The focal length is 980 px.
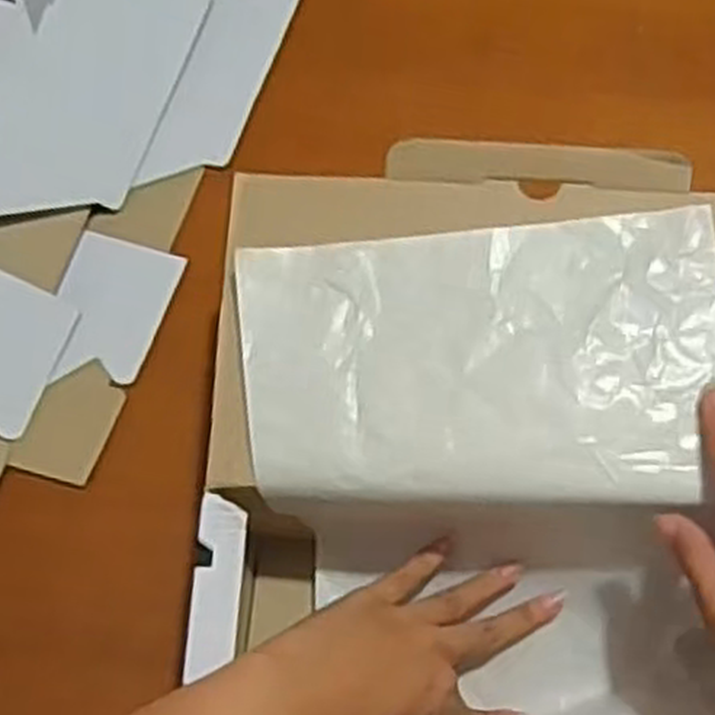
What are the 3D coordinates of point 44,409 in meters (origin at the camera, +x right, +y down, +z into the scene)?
(-0.164, 0.031, 0.564)

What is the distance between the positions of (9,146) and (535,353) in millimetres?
316

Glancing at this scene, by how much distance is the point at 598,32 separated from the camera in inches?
24.83

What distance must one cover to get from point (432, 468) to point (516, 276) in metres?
0.093

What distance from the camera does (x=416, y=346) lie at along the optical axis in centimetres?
43.7

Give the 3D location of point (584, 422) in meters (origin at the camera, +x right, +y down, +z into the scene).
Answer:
(0.100, 0.029, 0.418)

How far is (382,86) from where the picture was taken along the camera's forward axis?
2.071ft

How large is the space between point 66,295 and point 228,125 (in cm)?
13.8

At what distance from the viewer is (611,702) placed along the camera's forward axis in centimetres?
45.3

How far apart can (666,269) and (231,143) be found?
289mm

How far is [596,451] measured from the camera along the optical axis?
1.358ft

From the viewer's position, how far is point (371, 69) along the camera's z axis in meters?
0.634

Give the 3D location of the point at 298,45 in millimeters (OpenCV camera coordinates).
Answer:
(-30, -185, 638)

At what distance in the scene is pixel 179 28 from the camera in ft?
2.066

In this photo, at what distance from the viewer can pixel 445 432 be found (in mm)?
424

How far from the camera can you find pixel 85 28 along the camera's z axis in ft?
1.979

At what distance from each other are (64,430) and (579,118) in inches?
13.85
